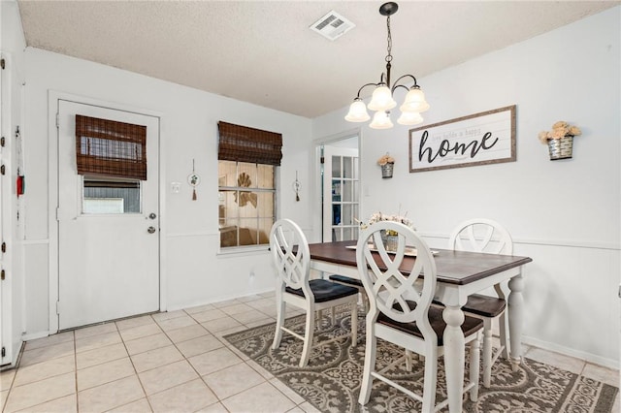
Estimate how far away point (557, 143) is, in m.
2.260
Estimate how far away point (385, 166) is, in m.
3.494
